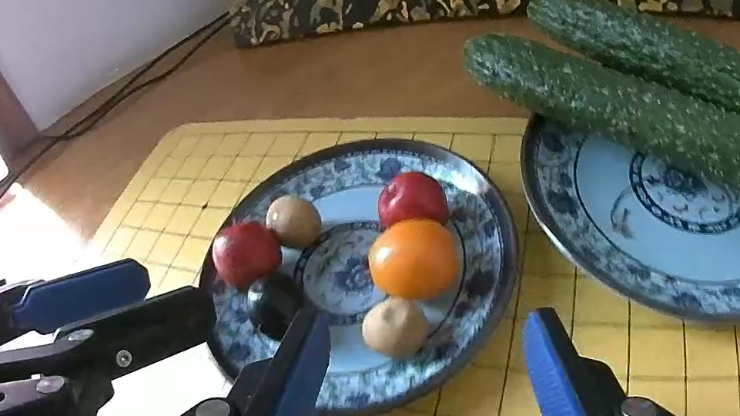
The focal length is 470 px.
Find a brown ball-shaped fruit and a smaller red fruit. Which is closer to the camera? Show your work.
Brown ball-shaped fruit: at (396, 324), depth ≈ 16.5 cm
Smaller red fruit: at (246, 251), depth ≈ 19.1 cm
Depths: 16.5 < 19.1
Closer to the camera: brown ball-shaped fruit
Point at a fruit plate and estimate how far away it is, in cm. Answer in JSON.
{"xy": [682, 244], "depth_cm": 18.6}
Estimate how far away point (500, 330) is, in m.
0.183
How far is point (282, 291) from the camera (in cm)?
18.1
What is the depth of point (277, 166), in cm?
27.7
